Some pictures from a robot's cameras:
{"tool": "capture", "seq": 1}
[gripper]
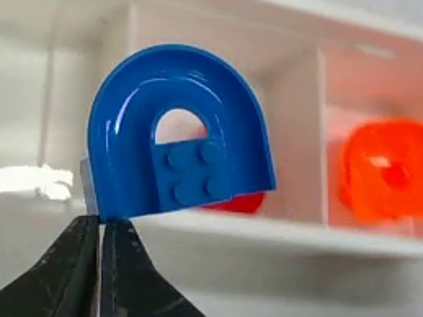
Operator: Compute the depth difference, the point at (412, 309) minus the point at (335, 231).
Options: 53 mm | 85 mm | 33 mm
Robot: 85 mm
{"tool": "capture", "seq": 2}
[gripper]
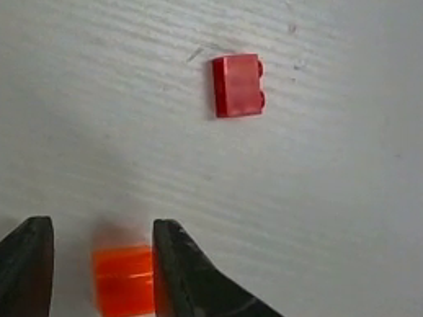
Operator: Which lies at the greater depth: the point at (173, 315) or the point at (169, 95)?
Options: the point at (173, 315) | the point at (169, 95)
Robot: the point at (169, 95)
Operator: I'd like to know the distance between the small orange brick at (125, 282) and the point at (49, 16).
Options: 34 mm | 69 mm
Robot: 69 mm
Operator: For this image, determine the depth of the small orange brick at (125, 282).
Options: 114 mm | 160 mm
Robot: 160 mm
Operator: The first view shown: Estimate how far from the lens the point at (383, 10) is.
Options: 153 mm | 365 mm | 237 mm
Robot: 365 mm
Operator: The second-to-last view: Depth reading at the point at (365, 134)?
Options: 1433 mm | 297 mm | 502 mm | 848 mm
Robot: 297 mm
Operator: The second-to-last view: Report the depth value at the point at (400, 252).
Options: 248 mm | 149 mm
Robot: 248 mm
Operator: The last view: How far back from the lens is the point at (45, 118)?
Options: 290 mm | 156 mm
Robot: 156 mm
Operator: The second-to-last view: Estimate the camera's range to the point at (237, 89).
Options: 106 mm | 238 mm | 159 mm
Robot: 159 mm
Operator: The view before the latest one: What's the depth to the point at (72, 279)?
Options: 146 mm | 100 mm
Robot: 100 mm
